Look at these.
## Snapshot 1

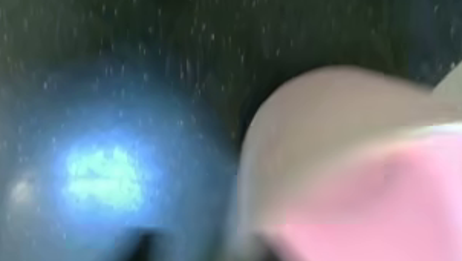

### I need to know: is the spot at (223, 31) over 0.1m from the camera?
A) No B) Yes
B

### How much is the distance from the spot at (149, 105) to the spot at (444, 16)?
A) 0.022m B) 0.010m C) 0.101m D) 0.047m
C

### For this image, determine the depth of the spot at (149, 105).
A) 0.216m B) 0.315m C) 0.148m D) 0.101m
C

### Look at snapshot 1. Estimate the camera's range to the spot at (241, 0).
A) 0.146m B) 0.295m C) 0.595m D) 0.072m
A

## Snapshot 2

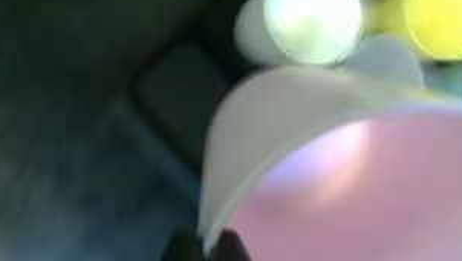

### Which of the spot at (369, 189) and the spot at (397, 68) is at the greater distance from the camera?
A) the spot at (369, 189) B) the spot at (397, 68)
B

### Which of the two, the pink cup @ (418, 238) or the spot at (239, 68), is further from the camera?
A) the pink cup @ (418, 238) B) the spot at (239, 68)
B

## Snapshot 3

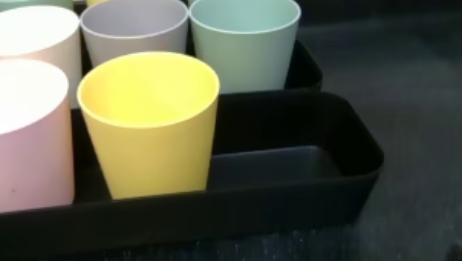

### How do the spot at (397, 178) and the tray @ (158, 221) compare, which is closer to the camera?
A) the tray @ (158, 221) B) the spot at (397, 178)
A

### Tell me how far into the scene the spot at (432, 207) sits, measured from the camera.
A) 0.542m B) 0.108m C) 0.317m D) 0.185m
C

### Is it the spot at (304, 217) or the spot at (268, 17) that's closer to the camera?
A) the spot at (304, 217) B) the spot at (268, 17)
A

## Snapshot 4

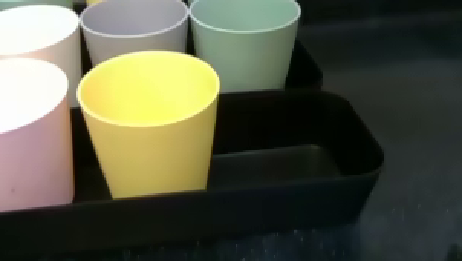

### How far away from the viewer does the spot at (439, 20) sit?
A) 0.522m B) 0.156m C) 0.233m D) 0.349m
A

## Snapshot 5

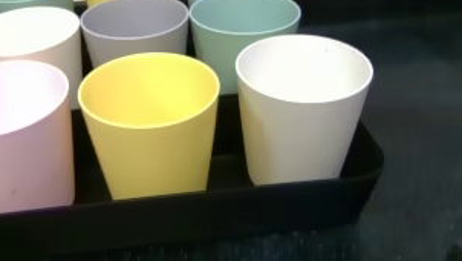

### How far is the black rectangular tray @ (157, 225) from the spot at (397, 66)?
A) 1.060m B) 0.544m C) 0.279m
C

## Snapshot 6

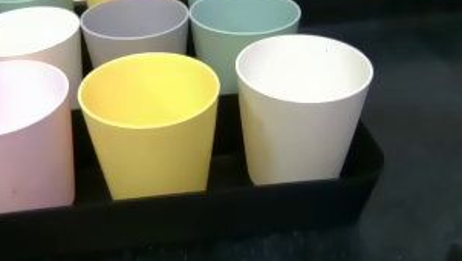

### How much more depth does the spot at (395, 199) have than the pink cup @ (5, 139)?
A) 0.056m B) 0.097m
B

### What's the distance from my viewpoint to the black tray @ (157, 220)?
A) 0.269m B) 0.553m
A

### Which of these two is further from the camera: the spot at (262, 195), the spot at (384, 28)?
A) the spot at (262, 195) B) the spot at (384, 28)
B

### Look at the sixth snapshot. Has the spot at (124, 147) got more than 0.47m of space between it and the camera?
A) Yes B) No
B

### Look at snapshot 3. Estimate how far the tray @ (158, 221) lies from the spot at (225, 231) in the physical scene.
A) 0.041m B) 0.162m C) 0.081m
A

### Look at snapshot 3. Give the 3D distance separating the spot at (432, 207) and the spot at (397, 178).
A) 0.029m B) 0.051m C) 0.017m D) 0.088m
A

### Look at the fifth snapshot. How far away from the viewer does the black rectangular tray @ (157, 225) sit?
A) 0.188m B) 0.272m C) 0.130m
B

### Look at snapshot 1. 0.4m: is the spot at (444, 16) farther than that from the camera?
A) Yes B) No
B

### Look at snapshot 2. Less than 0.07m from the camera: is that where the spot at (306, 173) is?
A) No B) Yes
A

